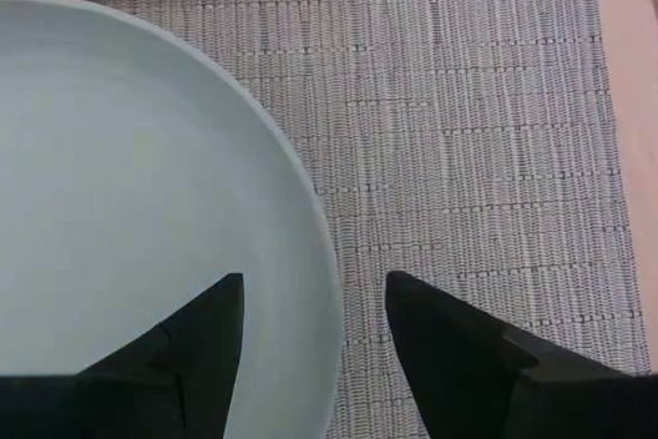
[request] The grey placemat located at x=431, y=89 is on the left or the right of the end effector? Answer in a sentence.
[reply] To center on the grey placemat located at x=431, y=89, the arm must translate right.
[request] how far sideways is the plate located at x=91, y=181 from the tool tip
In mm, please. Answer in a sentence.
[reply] The left/right gap between the gripper fingers and the plate located at x=91, y=181 measures 75 millimeters left.
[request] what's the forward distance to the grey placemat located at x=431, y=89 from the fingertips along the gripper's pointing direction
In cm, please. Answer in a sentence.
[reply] In the pointing direction, the distance still to close between the jaws and the grey placemat located at x=431, y=89 is 6.9 centimeters.
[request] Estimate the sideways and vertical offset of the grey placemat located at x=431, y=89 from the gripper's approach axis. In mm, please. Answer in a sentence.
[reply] The in-plane displacement from the gripper axis to the grey placemat located at x=431, y=89 amounts to 51 millimeters right and 47 millimeters up.
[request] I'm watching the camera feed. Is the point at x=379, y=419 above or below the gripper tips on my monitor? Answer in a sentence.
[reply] The point at x=379, y=419 appears below the gripper tips in the photo.
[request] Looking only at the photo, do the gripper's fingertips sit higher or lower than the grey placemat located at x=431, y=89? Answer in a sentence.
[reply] The gripper's fingertips are lower in the photo.
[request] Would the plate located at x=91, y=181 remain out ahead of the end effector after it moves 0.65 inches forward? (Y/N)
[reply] Y
